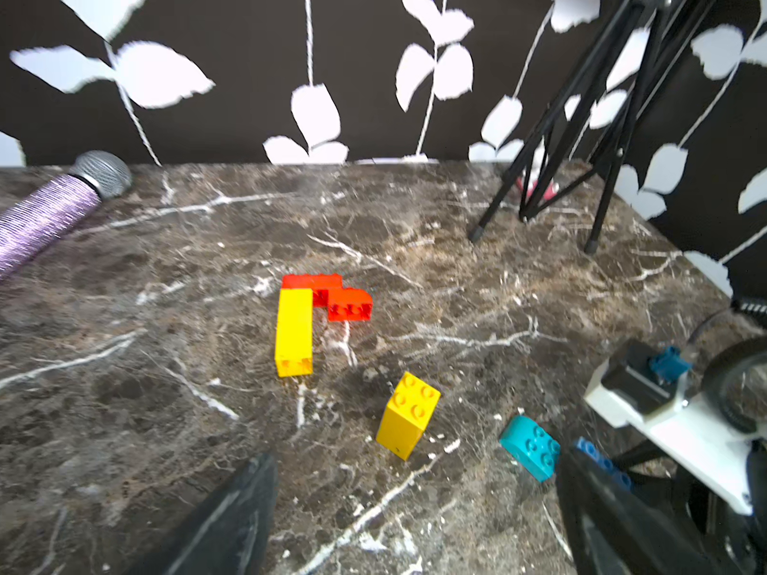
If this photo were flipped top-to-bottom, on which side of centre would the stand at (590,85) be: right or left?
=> right
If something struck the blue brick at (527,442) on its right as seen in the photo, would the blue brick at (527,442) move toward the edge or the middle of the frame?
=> the middle
